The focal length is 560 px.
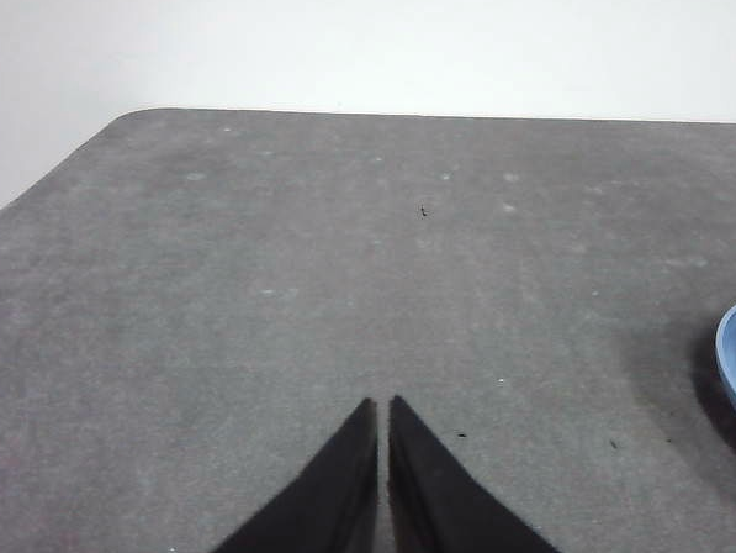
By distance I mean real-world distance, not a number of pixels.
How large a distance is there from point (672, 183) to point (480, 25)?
28.0 cm

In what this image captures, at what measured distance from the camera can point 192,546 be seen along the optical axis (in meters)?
0.22

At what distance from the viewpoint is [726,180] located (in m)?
0.55

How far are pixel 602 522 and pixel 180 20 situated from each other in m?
0.65

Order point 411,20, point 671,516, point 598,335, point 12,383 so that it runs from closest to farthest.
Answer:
point 671,516 < point 12,383 < point 598,335 < point 411,20

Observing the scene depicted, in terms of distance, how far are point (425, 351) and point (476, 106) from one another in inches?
18.18

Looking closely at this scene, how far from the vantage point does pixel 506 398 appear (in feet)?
0.96

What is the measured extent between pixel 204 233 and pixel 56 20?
40.3 cm

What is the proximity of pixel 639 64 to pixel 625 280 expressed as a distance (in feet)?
1.33

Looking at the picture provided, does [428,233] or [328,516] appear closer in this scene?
[328,516]

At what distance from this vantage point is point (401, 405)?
0.12 meters

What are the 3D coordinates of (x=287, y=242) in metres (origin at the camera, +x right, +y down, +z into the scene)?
(-0.060, -0.026, 0.425)

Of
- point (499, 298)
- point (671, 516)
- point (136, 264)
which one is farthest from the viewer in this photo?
point (136, 264)

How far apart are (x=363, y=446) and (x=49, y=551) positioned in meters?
0.19

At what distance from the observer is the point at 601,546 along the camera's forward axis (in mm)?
223

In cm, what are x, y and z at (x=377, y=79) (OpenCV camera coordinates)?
(1.2, -23.7, 67.7)

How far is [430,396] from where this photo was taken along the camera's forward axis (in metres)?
0.29

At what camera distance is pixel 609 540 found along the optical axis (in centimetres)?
22.5

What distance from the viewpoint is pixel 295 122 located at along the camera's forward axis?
26.56 inches

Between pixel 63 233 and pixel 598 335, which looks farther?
pixel 63 233

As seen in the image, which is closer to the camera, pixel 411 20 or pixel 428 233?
pixel 428 233

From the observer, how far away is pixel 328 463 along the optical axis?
3.63 inches

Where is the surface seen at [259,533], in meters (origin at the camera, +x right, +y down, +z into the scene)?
(-0.014, 0.034, 0.074)
